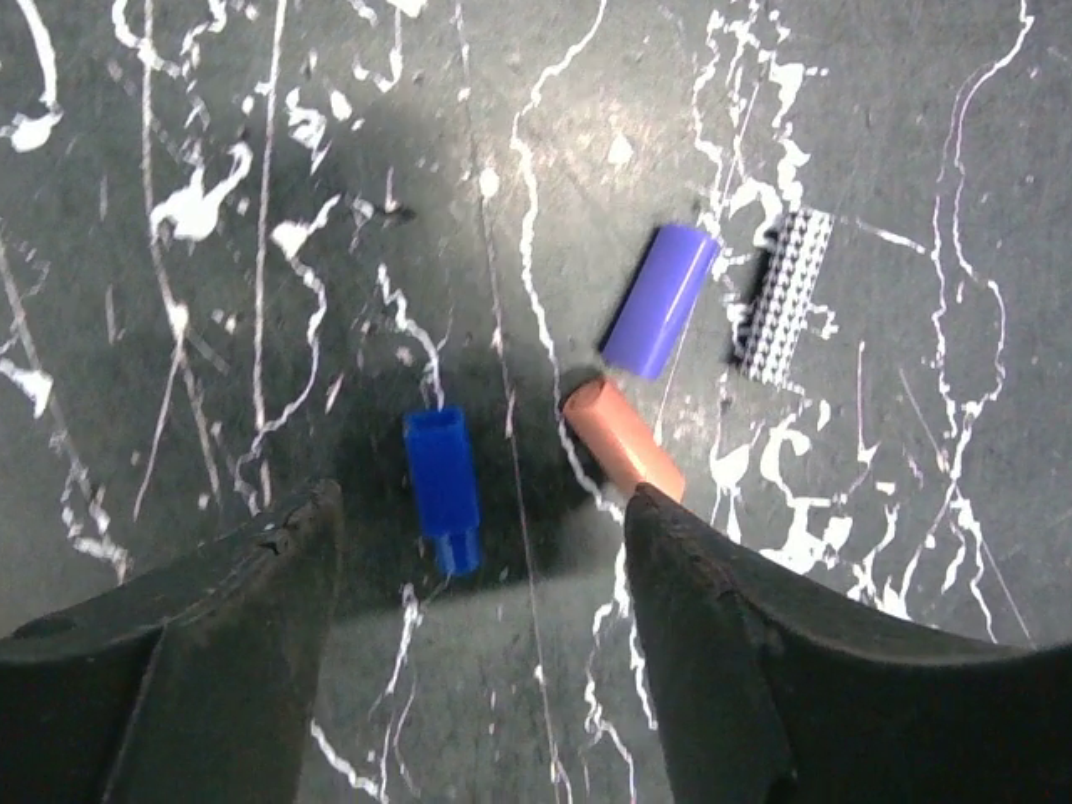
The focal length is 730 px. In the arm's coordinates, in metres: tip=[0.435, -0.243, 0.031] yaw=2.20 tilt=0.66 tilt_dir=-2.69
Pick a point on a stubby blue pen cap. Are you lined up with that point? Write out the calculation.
Stubby blue pen cap: pixel (655, 310)
Going straight down, the gripper lands at: (481, 495)
Offset right in the image ≈ 0.034 m
Offset up in the image ≈ 0.038 m
Image right, in the arm's axes = (cos(yaw), sin(yaw)) = (cos(2.20), sin(2.20)) = (-0.589, 0.808)
Image up, in the arm's axes = (-sin(yaw), cos(yaw)) = (-0.808, -0.589)
Move = offset right × image right + offset up × image up = 0.034 × (-0.589, 0.808) + 0.038 × (-0.808, -0.589) = (-0.051, 0.005) m
Goal = tip + move = (0.435, -0.243) + (-0.051, 0.005) = (0.384, -0.238) m
Distance to move = √((-0.051)² + 0.005²) = 0.051 m
Lined up (within 0.02 m)? 0.051 ≥ 0.02, so no
